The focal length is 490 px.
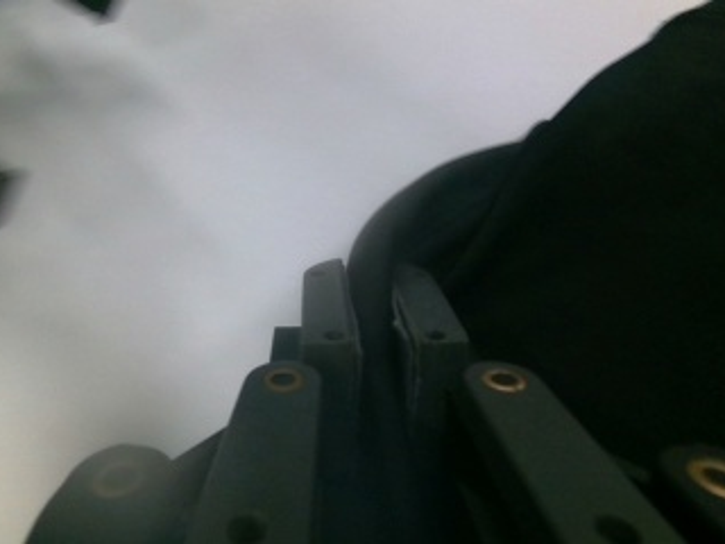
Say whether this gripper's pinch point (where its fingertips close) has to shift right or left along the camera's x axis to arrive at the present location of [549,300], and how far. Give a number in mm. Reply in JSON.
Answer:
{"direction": "right", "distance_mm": 38}

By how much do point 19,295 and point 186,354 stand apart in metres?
0.05

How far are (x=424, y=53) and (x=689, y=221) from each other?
0.10 m

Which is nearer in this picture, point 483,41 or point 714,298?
point 714,298

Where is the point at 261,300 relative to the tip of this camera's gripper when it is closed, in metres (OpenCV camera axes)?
(-0.024, 0.001, 0.010)

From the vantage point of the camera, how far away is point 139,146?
0.15 meters

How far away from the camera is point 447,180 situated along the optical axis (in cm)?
12.3

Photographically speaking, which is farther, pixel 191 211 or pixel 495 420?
pixel 191 211

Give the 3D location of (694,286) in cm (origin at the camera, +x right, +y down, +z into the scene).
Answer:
(6.5, 0.3, 10.3)

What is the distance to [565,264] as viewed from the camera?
10.7cm

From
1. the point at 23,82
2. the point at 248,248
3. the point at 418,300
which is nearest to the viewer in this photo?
the point at 418,300

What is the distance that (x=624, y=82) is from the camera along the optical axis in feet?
0.49

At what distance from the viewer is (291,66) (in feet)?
0.55

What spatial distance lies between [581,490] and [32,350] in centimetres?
12.2

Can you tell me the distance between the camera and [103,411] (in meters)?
0.11

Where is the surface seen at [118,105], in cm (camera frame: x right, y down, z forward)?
(-8.3, -5.7, 16.0)

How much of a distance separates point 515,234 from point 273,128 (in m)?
0.08

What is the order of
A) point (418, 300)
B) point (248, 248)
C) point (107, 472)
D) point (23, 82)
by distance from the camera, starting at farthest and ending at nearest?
point (23, 82)
point (248, 248)
point (418, 300)
point (107, 472)

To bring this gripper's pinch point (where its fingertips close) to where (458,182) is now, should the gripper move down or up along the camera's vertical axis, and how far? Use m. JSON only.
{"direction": "up", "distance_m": 0.029}

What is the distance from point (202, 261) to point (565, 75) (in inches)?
4.97

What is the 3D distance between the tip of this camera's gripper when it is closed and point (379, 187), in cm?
4.1

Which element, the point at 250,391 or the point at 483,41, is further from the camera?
the point at 483,41

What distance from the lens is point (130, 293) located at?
124mm

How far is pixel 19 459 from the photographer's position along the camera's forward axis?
0.337ft

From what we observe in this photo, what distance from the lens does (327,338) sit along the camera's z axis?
3.04 inches

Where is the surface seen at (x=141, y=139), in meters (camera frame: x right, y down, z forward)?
(-0.071, -0.042, 0.152)

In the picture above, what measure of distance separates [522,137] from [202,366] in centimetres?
10.3
